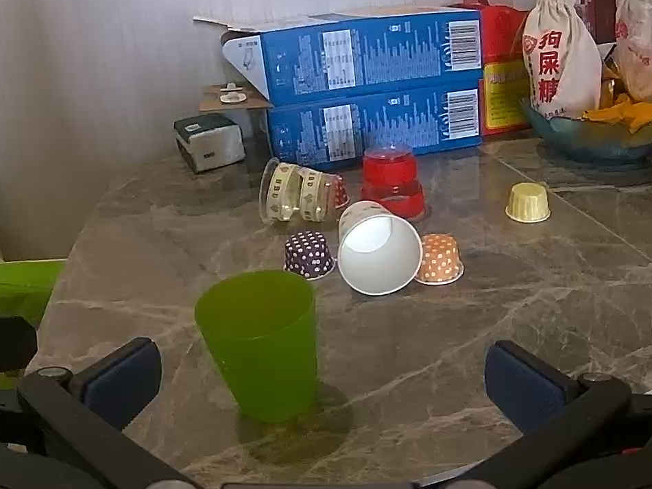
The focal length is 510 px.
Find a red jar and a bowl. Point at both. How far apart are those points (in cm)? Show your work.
Red jar: at (391, 180), depth ≈ 53.5 cm
Bowl: at (598, 136), depth ≈ 56.2 cm
Difference in the image plane ≈ 27.4 cm
Depth difference = 56.2 - 53.5 = 2.7 cm
Total distance = √(difference in the image plane² + depth difference²) = √(27.4² + 2.7²) = 27.5 cm
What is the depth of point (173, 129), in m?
0.90
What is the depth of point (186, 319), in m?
0.44
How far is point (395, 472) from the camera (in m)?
0.27
